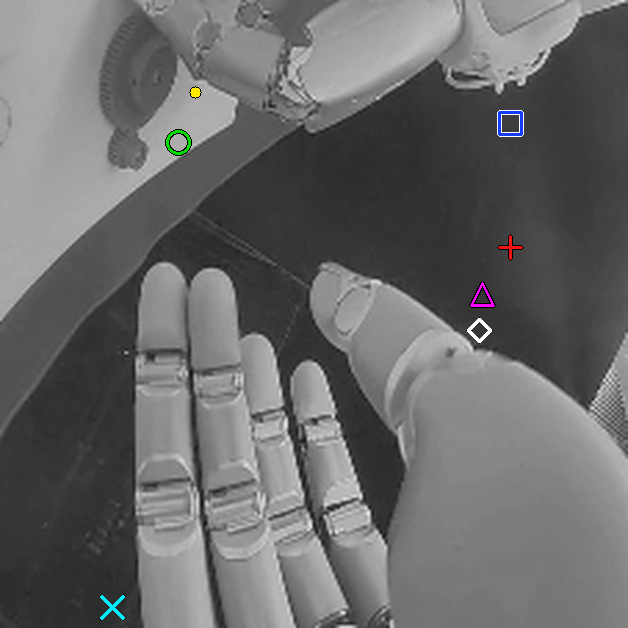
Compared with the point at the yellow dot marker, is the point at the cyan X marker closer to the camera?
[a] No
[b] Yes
a

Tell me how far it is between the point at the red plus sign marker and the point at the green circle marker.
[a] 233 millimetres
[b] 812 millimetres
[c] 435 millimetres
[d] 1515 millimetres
b

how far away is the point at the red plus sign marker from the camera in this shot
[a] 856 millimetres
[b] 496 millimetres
a

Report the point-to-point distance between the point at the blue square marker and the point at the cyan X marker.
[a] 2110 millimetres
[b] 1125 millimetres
b

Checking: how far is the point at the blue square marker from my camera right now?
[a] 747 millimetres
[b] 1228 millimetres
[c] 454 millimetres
a

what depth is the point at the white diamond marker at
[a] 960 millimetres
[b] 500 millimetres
a

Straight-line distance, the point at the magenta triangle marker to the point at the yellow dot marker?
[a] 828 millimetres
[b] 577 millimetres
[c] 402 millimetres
a

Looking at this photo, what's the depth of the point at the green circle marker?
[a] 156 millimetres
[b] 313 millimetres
b

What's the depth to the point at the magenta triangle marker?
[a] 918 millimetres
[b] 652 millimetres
a

